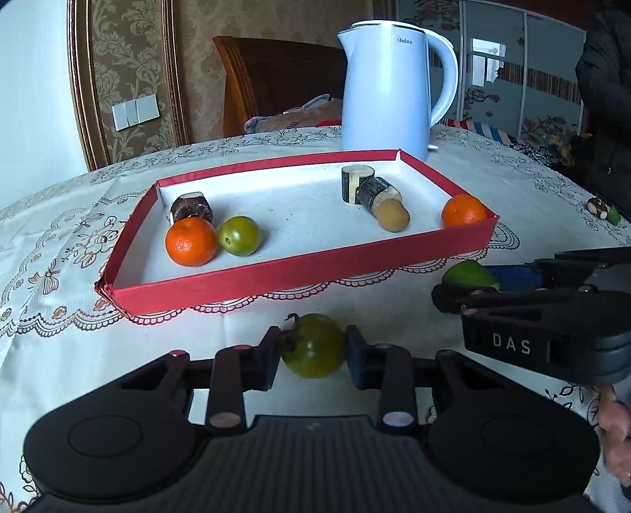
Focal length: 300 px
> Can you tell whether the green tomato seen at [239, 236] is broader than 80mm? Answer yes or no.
No
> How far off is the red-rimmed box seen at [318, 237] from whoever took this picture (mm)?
Roughly 259mm
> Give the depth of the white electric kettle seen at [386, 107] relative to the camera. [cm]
Roughly 38.8cm
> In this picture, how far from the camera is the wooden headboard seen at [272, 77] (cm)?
Roughly 119.2cm
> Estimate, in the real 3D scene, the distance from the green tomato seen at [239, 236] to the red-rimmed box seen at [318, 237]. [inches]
Roughly 2.8in
